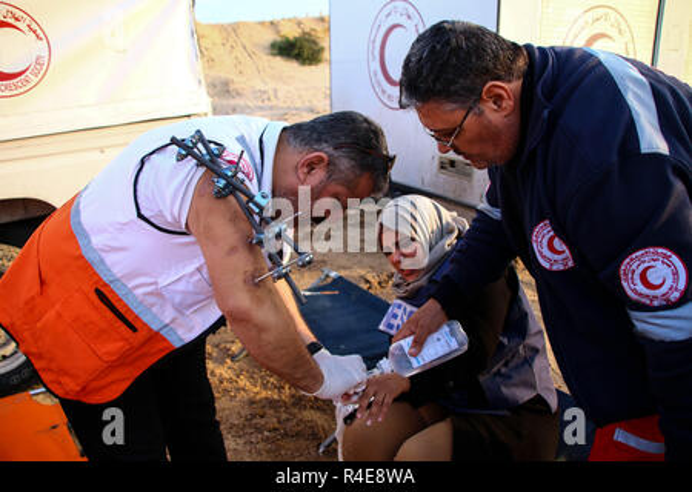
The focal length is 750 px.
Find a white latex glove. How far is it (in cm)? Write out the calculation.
Location: (339, 374)
Opposite edges: (312, 394), (362, 360)
Size in pixels = √((362 - 312)² + (394 - 360)²) = 60 px
Physical size ≈ 14.2 cm
Depth = focal length × physical size / size in pixels = 750 × 14.2 / 60 = 177.5 cm
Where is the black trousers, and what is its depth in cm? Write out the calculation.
Location: (154, 415)
Opposite edges: (77, 438), (212, 397)
Size in pixels = √((212 - 77)² + (438 - 397)²) = 141 px
Physical size ≈ 35.6 cm
Depth = focal length × physical size / size in pixels = 750 × 35.6 / 141 = 189.4 cm
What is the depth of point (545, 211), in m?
1.440
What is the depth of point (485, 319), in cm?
192.4
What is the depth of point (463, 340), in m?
1.861
